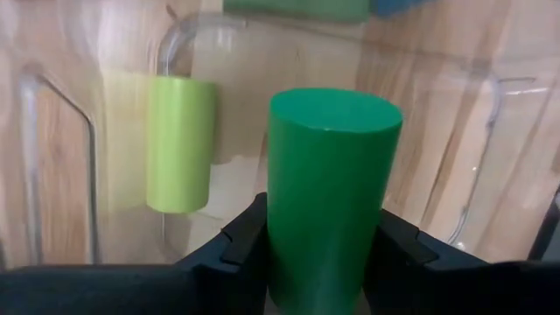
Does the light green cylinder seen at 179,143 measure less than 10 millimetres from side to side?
no
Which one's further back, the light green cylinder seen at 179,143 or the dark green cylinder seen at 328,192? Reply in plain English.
the light green cylinder
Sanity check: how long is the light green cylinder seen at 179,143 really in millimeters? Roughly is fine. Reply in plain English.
I'd put the light green cylinder seen at 179,143 at 61 millimetres.
